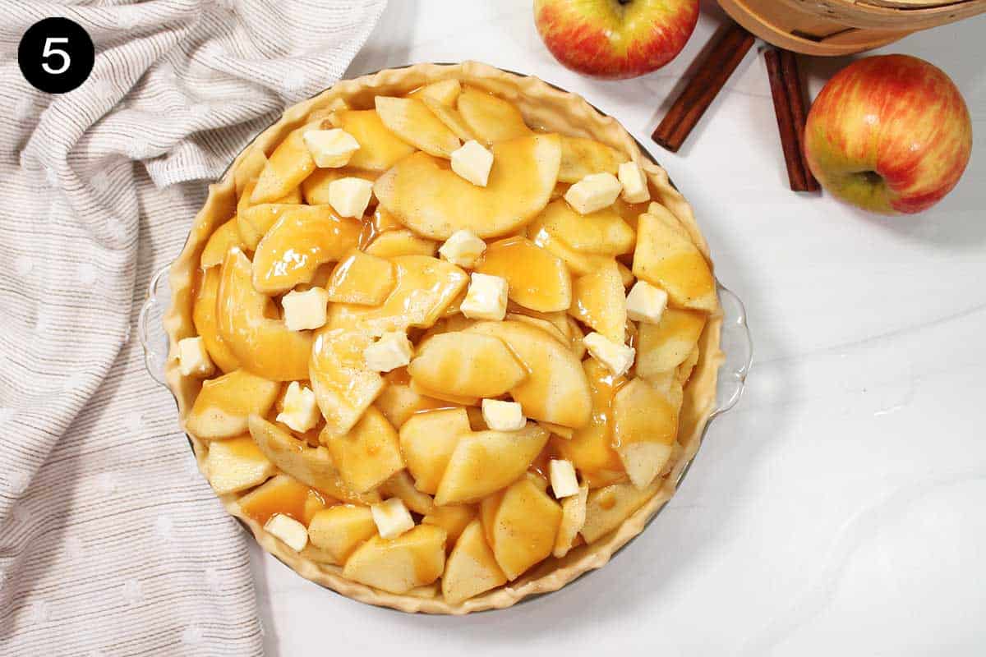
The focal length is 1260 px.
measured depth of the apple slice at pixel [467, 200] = 541 mm.
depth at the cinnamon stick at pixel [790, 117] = 638 mm.
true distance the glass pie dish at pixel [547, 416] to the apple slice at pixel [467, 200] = 99 mm.
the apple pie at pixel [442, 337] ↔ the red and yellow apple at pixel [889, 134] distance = 237 mm.
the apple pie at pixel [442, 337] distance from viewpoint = 529 mm.
